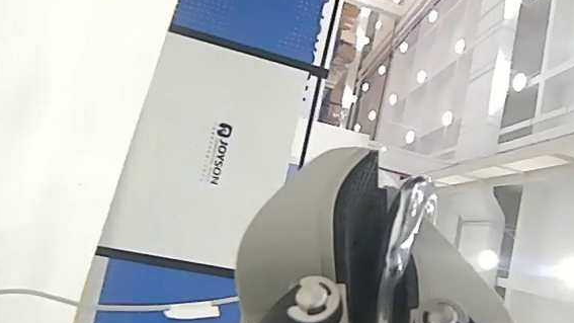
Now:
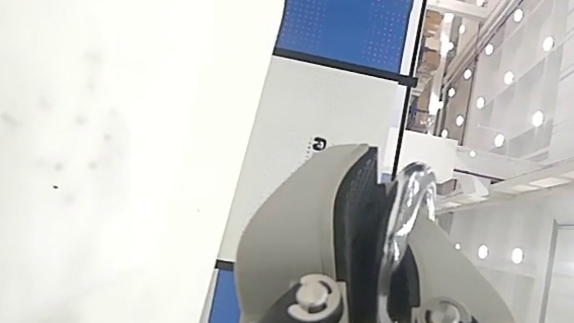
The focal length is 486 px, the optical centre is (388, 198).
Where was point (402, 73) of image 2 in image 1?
[314, 64]
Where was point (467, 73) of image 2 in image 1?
[381, 69]
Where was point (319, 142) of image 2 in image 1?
[224, 128]
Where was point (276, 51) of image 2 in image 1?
[176, 28]
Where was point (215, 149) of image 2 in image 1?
[100, 123]
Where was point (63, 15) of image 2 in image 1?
out of view
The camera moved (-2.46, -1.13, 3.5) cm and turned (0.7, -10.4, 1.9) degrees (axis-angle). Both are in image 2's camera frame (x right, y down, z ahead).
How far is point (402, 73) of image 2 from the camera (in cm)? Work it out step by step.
In image 1: (314, 64)
Lens distortion: small
Corrected for the turn = (314, 64) rotated by (-0.7, 10.4, -1.9) degrees = (399, 73)
Parallax in x = 399 - 402 = -3 px, too small to triangulate
Depth by eye ≈ 335.5 cm
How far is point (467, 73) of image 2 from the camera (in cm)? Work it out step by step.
In image 1: (381, 69)
Lens distortion: small
Corrected for the turn = (381, 69) rotated by (-0.7, 10.4, -1.9) degrees = (466, 73)
Parallax in x = 466 - 467 = -1 px, too small to triangulate
Depth by eye ≈ 851.7 cm
